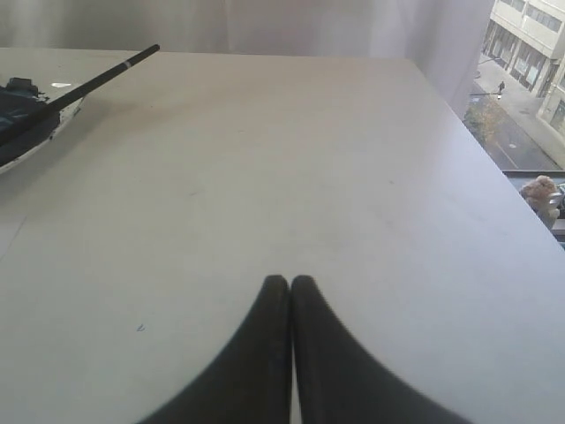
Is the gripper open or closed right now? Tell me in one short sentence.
The gripper looks closed.
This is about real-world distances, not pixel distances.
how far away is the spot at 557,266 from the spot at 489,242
5.0 centimetres
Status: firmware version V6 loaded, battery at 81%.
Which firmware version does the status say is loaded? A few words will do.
Firmware version V6
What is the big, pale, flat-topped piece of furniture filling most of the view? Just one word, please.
Table
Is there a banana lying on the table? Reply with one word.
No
